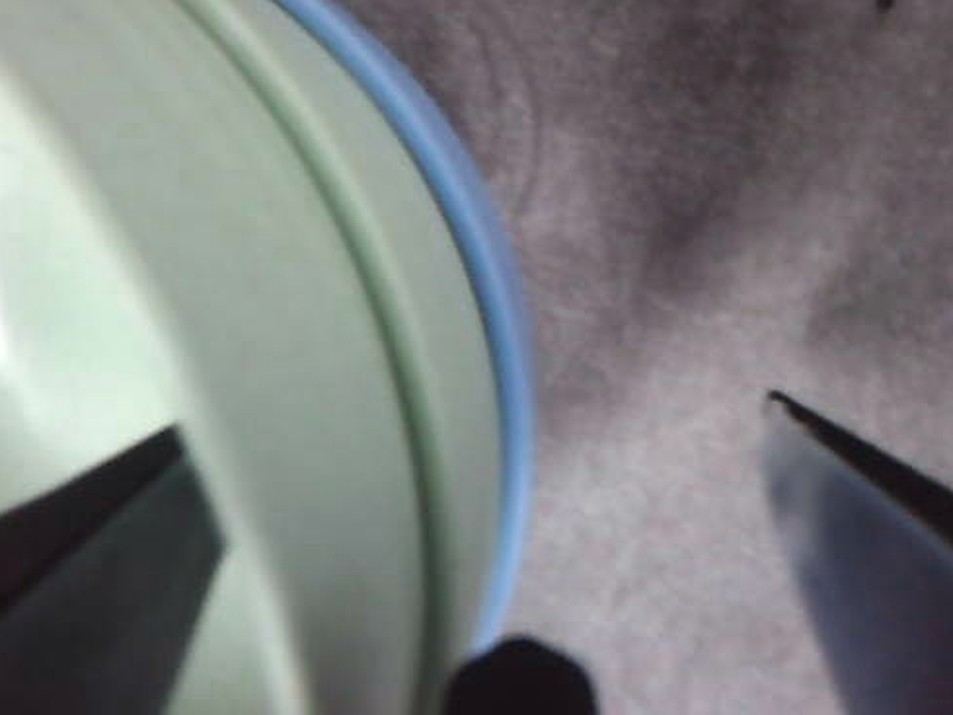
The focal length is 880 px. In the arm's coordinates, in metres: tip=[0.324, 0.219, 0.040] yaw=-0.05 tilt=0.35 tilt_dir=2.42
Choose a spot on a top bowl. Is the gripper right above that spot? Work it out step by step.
Top bowl: at (65, 265)
Going straight down, the gripper lands at: (505, 414)
Gap right in the picture ~ -0.084 m
Gap up in the picture ~ 0.017 m
Picture right, in the arm's axes = (cos(yaw), sin(yaw)) = (cos(-0.05), sin(-0.05)) = (0.999, -0.050)
Picture up, in the arm's axes = (-sin(yaw), cos(yaw)) = (0.050, 0.999)
Move = gap right * picture right + gap up * picture up = -0.084 * (0.999, -0.050) + 0.017 * (0.050, 0.999) = (-0.083, 0.021) m
Goal = tip + move = (0.324, 0.219) + (-0.083, 0.021) = (0.241, 0.240) m
Length of the move = sqrt((-0.083)**2 + 0.021**2) = 0.086 m
Lined up (within 0.02 m)? 0.086 >= 0.02, so no
